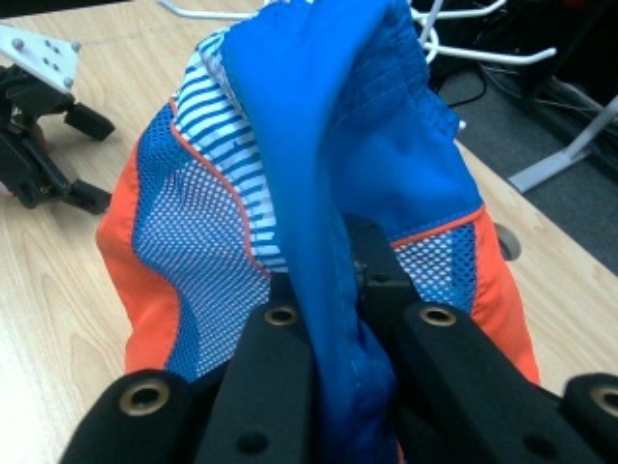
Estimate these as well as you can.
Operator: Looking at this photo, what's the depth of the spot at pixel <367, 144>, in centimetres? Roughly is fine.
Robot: 11 cm.
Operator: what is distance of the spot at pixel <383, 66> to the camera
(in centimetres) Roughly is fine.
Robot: 10 cm.
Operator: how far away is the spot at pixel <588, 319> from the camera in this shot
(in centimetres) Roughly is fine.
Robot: 41 cm.
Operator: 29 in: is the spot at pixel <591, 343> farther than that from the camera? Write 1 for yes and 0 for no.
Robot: 0
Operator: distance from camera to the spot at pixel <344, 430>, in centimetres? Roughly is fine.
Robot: 7 cm.
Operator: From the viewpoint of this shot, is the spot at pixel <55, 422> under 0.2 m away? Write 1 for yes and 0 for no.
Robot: 0
